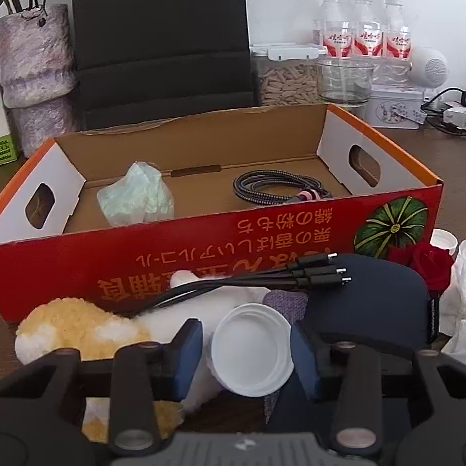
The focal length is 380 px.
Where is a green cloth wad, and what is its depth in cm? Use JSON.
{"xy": [135, 200], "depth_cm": 29.3}
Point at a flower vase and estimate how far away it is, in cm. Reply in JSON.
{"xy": [34, 68], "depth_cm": 45.6}
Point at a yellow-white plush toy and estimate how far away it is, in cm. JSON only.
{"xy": [72, 327], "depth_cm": 16.8}
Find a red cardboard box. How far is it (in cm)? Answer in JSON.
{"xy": [199, 246], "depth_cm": 22.8}
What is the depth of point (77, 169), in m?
0.41
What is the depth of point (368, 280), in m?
0.20
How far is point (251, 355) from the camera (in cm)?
16.2
